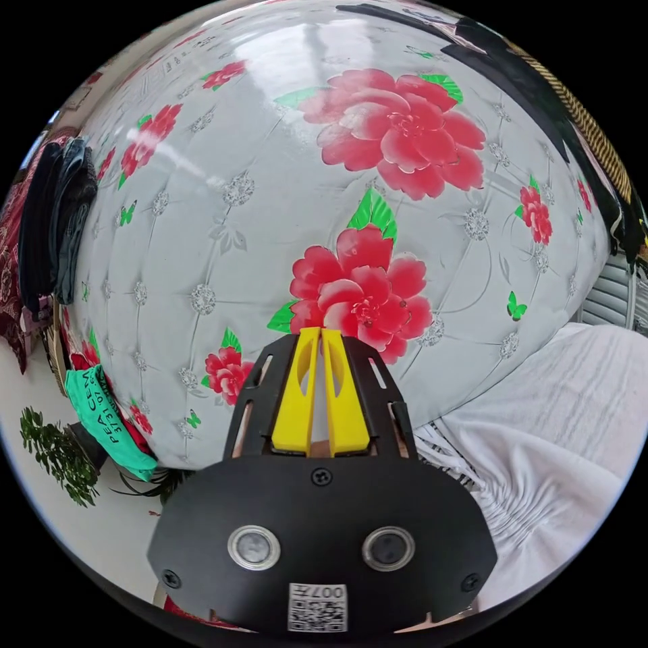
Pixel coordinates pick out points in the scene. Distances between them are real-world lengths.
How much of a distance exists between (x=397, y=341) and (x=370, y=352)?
3.90 inches

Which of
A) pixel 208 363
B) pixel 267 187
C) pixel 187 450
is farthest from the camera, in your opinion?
pixel 187 450

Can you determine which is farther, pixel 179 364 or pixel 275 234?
pixel 179 364

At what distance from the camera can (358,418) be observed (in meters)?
0.069

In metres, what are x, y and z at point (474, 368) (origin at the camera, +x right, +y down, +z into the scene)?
(0.182, 0.048, 0.185)

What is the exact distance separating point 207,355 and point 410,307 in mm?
242

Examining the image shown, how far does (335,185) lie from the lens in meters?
0.149

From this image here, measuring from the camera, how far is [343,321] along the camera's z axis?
0.187 metres

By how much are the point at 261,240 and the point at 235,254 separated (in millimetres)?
32

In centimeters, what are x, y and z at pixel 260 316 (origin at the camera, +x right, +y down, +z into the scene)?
(-6.8, -1.2, 19.2)

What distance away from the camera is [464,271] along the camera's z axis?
0.524 ft

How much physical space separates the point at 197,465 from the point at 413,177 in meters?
0.598

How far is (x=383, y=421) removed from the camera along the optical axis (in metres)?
0.067

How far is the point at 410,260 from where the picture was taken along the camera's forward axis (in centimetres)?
16.4

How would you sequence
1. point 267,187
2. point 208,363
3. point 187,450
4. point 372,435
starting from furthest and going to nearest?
point 187,450 > point 208,363 > point 267,187 > point 372,435

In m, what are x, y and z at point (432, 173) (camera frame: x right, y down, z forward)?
(0.108, -0.156, 0.134)

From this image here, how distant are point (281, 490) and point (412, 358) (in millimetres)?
183

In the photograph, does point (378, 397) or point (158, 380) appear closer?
point (378, 397)

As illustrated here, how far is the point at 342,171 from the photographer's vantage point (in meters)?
0.144

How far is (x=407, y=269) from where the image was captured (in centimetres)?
16.7

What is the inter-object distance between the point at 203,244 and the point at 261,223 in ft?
0.240

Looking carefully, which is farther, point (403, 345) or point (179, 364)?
point (179, 364)

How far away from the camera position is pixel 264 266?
17.6 centimetres
